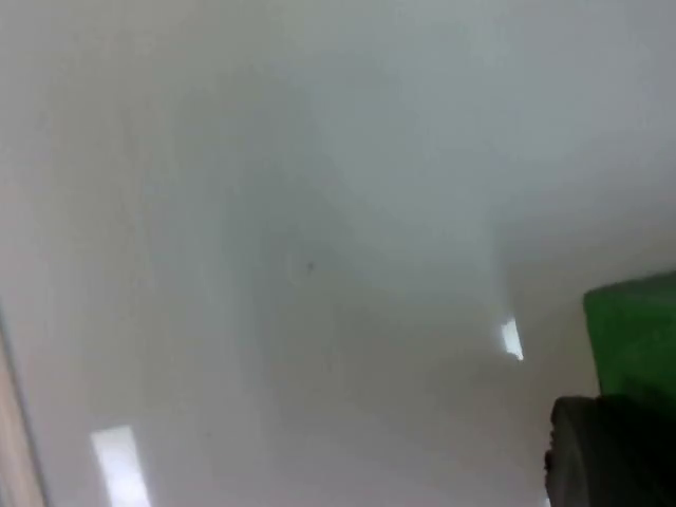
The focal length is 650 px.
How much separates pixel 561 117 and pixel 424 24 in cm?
3.6

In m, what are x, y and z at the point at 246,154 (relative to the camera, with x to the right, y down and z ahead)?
(-0.020, -0.023, 0.136)

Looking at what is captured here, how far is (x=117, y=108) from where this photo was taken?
5.26 inches

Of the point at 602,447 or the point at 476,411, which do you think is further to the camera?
the point at 476,411

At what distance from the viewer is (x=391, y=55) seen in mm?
138

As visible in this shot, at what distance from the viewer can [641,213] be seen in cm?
14.2

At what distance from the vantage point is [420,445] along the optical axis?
138mm

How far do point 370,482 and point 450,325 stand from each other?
3.7 cm

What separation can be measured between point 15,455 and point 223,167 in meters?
0.072

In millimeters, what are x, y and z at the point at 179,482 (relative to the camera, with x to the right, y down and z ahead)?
(-34, 45, 134)

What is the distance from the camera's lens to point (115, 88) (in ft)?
0.438

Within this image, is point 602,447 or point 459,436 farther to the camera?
point 459,436

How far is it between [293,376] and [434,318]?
0.032 m

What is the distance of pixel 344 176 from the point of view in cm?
13.7

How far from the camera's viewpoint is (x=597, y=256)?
0.462ft

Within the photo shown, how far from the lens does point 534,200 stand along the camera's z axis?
0.140 metres

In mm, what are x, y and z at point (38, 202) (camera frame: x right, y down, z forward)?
(-62, -13, 132)

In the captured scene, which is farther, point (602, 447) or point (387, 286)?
point (387, 286)

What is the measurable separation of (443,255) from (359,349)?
0.027m

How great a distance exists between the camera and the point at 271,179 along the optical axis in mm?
136
